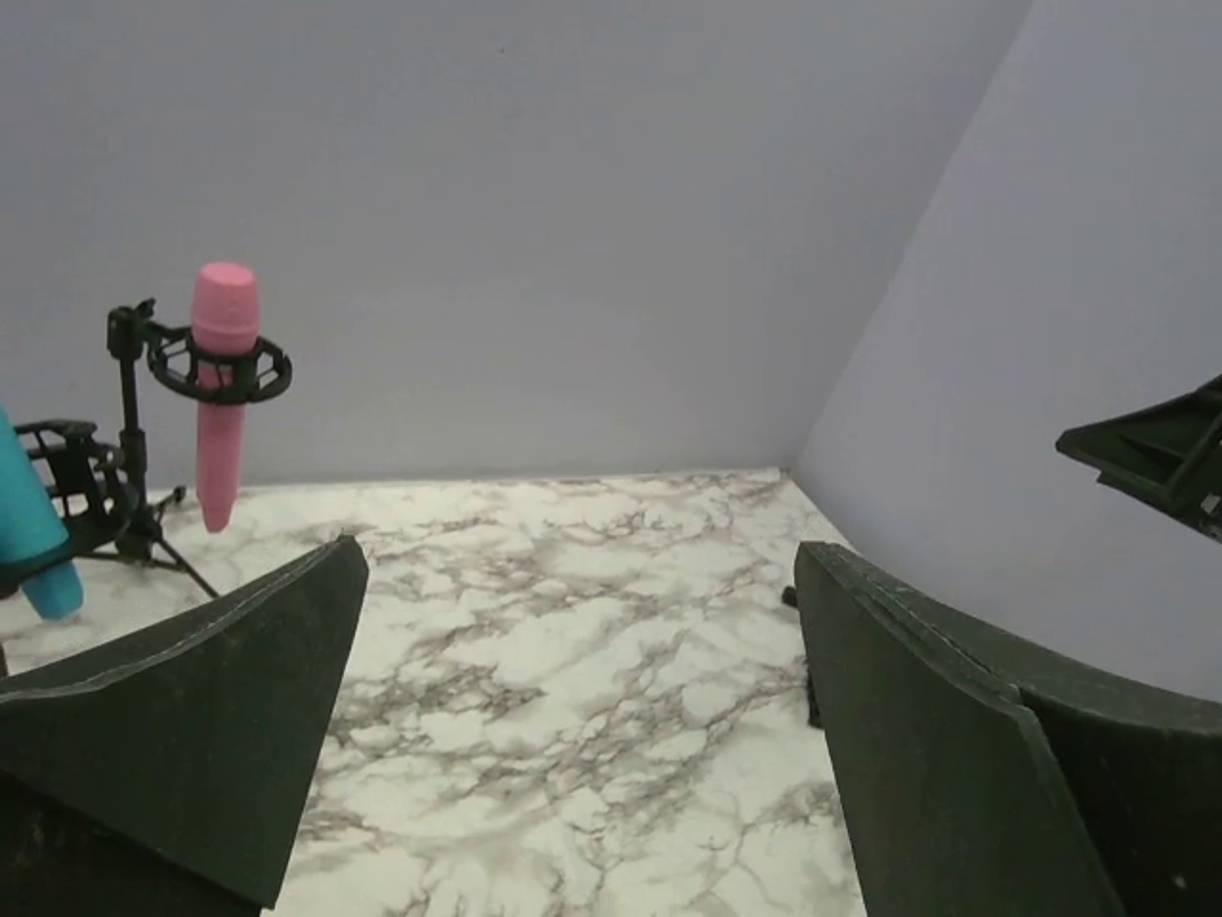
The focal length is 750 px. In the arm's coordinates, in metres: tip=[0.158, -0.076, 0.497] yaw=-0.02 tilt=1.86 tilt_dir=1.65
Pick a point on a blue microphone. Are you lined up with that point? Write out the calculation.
Blue microphone: at (31, 545)
Going straight down, the gripper lands: below the image
Error right in the image ≈ -0.220 m
Error up in the image ≈ 0.156 m
Image right, in the arm's axes = (cos(yaw), sin(yaw)) = (cos(-0.02), sin(-0.02)) = (1.000, -0.020)
Image up, in the arm's axes = (-sin(yaw), cos(yaw)) = (0.020, 1.000)
Move = error right · image right + error up · image up = -0.220 · (1.000, -0.020) + 0.156 · (0.020, 1.000) = (-0.217, 0.160) m
New position = tip + move = (0.158, -0.076) + (-0.217, 0.160) = (-0.059, 0.084) m
Length of the move = √((-0.217)² + 0.160²) = 0.270 m
Lined up (within 0.02 m)? 0.270 ≥ 0.02, so no
